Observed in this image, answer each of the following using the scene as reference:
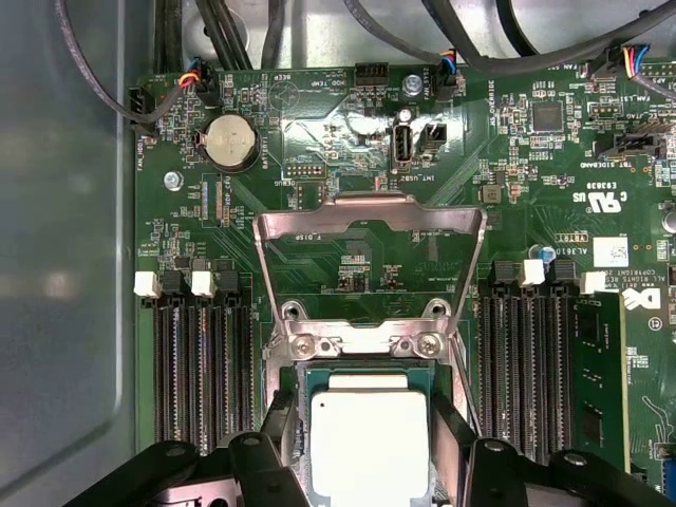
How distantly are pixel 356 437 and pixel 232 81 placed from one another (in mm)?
143

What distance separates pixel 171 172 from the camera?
0.16m

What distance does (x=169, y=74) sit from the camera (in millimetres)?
167

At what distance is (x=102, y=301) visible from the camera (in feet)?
0.48

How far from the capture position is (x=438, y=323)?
0.513ft

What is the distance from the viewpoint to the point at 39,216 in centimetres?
11.7

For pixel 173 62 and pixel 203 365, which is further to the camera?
pixel 173 62

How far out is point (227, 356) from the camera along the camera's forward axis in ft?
0.52

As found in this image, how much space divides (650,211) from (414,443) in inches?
4.90

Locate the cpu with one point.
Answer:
(369, 454)

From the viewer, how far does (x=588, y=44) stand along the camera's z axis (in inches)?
5.94

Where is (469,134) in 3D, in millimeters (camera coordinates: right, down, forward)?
(52, -49, 161)

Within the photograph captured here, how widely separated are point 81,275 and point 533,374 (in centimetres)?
16.2

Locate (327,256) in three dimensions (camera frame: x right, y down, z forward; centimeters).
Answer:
(-0.3, -0.2, 16.2)

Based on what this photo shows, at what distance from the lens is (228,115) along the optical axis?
0.524 ft

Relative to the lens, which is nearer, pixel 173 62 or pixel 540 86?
pixel 540 86

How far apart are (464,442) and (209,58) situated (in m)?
0.18
